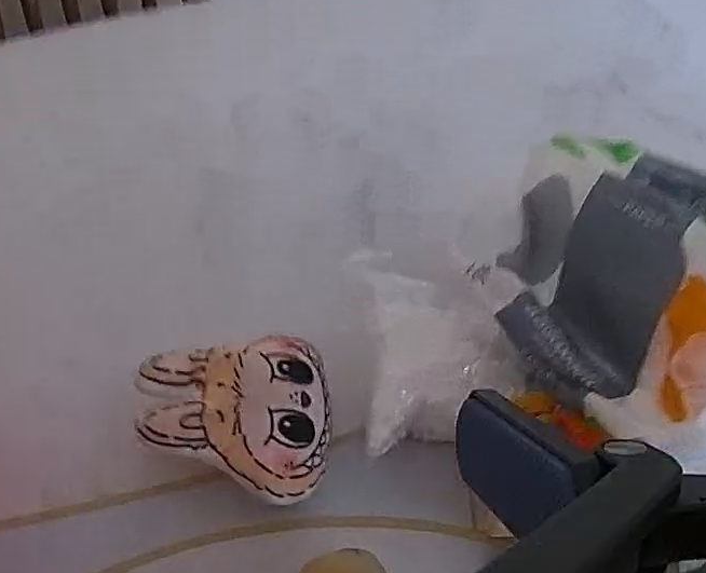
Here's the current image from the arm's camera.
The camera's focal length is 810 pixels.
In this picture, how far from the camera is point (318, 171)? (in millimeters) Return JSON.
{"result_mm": 329}

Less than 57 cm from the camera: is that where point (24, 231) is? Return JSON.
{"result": true}

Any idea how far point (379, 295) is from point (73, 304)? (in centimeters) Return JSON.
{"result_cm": 11.0}

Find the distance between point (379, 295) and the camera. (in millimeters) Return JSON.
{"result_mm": 259}

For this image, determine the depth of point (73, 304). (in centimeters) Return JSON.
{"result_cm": 27.9}

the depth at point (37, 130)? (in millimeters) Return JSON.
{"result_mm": 350}

